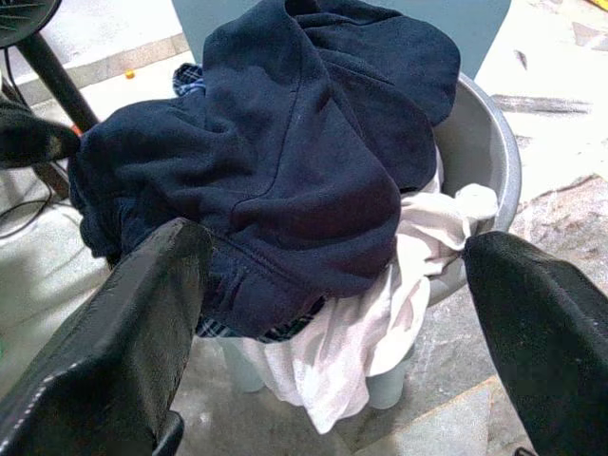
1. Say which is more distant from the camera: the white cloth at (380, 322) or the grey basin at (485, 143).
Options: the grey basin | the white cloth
the grey basin
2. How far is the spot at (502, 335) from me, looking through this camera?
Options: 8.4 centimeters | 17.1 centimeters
8.4 centimeters
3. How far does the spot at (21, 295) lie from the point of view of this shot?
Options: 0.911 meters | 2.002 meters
0.911 meters
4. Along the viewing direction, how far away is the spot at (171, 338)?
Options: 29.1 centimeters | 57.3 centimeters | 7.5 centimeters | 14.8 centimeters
7.5 centimeters
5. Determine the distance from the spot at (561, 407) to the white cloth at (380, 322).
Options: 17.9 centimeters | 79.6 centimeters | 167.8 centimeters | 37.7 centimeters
17.9 centimeters
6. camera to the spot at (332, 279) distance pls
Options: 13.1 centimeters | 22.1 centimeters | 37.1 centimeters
22.1 centimeters
